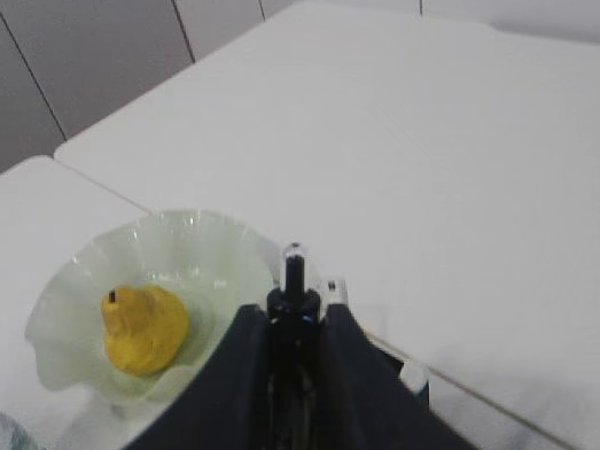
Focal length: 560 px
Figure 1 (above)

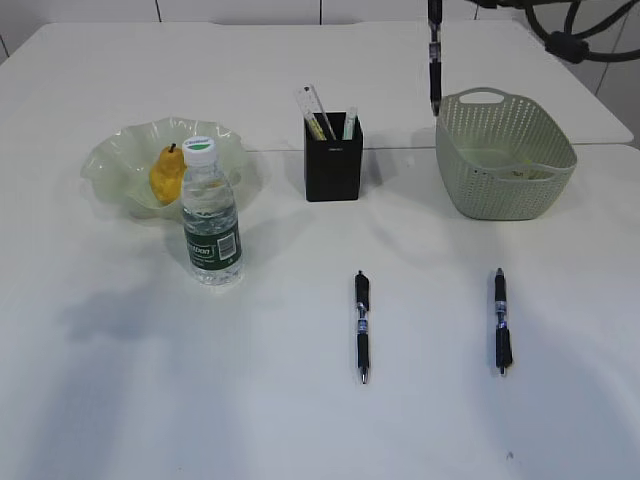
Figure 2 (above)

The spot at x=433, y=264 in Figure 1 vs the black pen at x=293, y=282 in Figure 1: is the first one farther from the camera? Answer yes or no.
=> yes
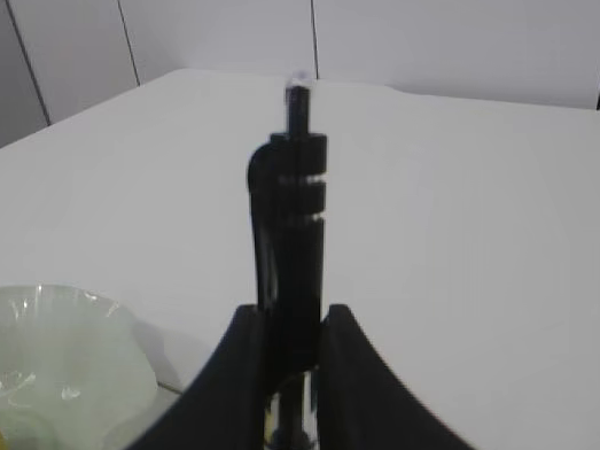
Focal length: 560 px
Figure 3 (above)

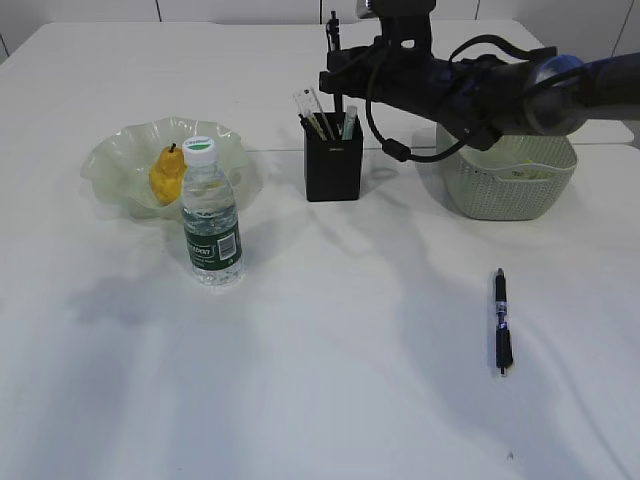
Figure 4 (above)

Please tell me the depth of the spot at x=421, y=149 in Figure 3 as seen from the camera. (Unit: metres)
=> 0.646 metres
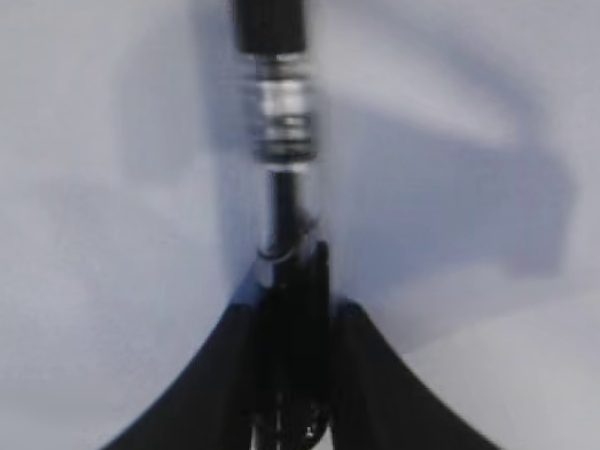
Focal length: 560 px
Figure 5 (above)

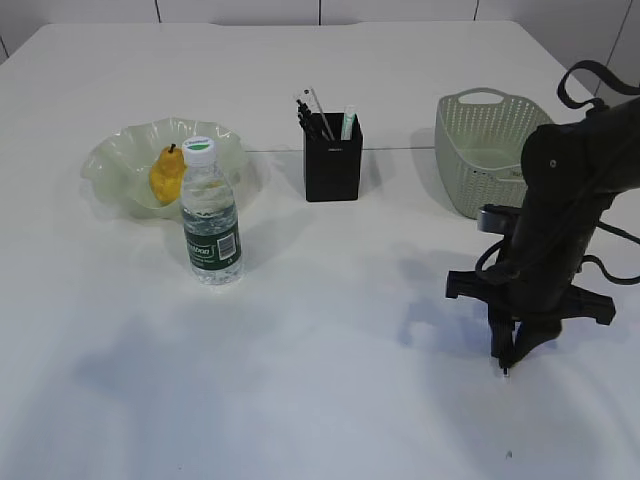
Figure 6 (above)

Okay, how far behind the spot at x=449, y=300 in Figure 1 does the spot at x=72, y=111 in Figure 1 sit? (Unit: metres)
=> 0.838 metres
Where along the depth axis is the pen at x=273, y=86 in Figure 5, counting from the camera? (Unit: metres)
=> 0.094 metres
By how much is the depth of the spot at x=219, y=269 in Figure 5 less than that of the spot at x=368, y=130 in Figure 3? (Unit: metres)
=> 0.595 metres
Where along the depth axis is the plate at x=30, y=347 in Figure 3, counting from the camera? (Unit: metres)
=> 0.380 metres
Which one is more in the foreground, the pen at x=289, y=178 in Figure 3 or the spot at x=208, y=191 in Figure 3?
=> the pen at x=289, y=178 in Figure 3
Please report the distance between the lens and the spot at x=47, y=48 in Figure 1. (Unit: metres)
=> 1.251 metres
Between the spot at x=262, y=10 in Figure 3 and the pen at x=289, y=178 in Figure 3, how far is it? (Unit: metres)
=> 0.857 metres
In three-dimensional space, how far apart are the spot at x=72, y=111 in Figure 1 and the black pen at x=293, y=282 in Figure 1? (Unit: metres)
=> 1.379 metres
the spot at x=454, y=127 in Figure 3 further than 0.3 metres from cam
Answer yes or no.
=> yes
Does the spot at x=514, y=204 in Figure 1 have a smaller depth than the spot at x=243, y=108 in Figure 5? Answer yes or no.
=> no
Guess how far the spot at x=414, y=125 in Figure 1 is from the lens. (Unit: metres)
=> 0.730 metres
